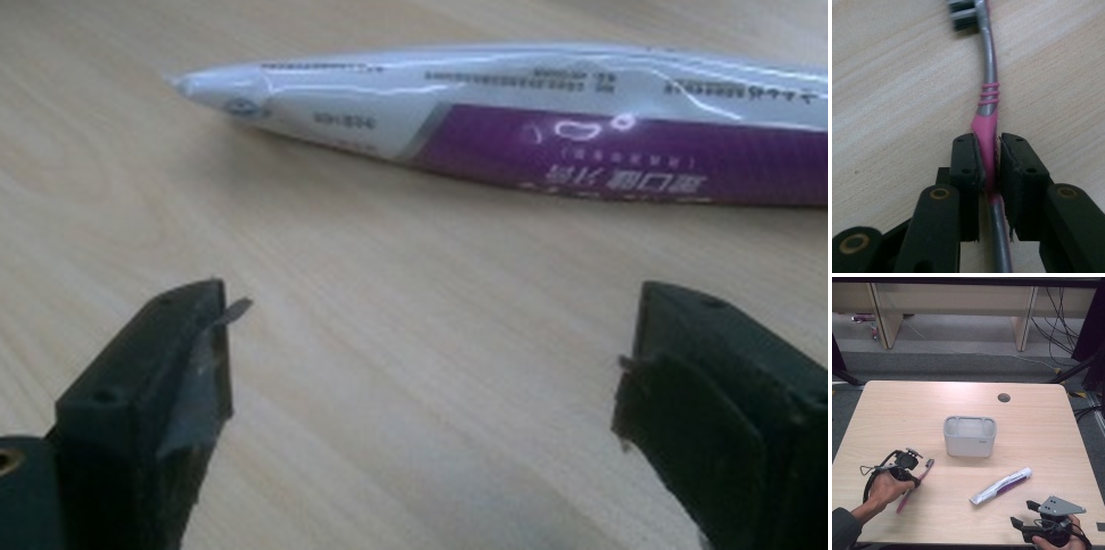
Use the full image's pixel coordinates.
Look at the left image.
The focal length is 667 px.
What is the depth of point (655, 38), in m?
0.21
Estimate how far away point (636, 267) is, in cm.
16.4
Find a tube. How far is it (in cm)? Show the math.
Location: (639, 126)
Edge pixels: (590, 197), (599, 48)
Apparent size = sqrt((599 - 590)^2 + (197 - 48)^2) = 149 px
Real size: about 3.7 cm
Depth = focal length * real size / apparent size = 667 * 3.7 / 149 = 16.6 cm
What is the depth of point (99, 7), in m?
0.26
